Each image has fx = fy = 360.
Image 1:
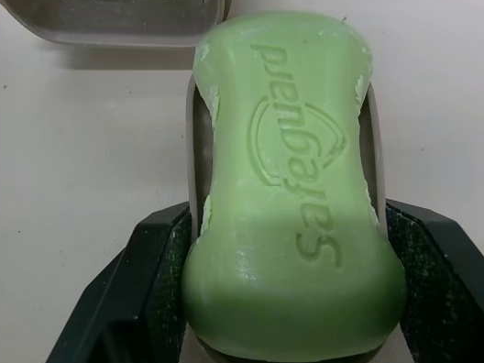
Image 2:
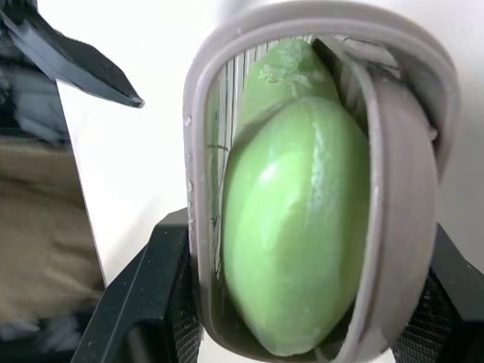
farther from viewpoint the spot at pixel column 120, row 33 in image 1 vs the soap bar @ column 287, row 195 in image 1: spot at pixel column 120, row 33 in image 1
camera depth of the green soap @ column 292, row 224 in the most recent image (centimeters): 5.3
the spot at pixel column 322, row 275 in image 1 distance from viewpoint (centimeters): 6.9
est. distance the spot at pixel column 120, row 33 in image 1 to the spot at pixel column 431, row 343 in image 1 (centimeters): 13.1
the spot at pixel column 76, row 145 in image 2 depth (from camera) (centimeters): 36.5
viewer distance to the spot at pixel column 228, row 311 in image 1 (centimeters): 6.9
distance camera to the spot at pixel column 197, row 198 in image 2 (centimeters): 6.1
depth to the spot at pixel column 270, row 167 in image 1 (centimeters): 7.7
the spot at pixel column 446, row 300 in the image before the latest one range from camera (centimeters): 6.3
